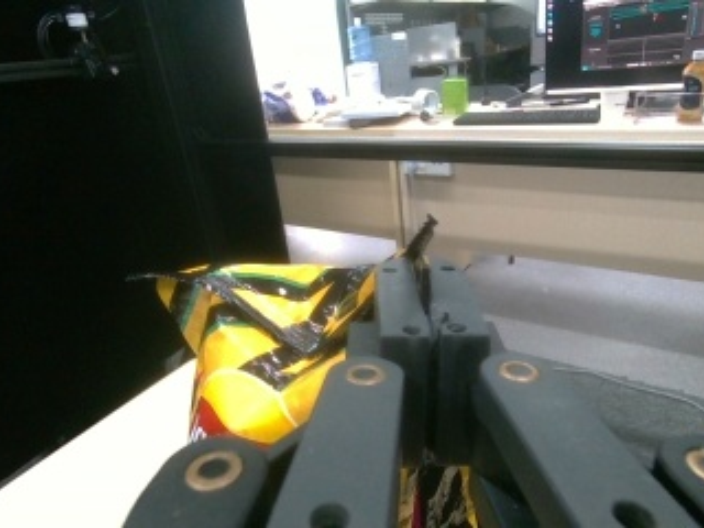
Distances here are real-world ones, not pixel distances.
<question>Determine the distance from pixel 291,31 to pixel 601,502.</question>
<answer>137.2 in.</answer>
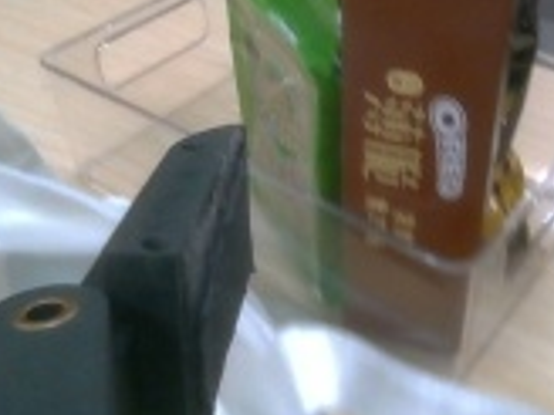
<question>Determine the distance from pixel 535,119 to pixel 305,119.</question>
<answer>5.5 in.</answer>
